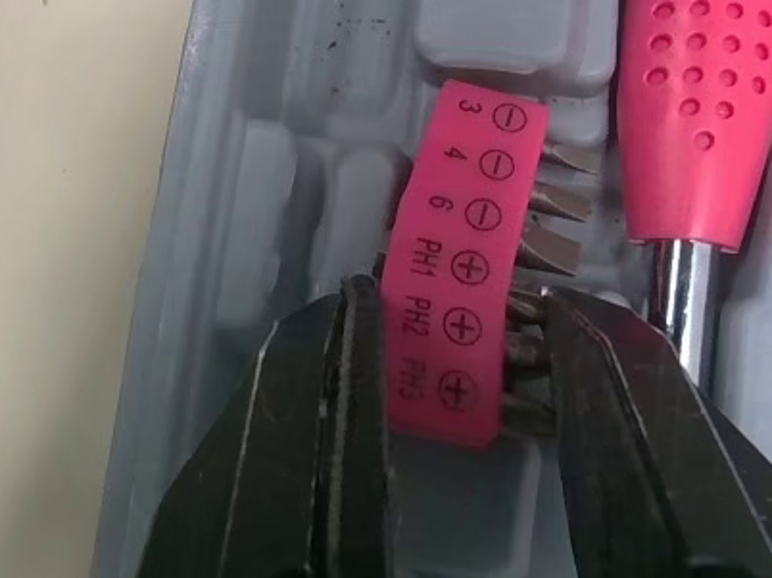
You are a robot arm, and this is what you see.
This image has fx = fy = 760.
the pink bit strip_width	0.6in
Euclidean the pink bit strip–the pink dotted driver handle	1.9in
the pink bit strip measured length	1.8in
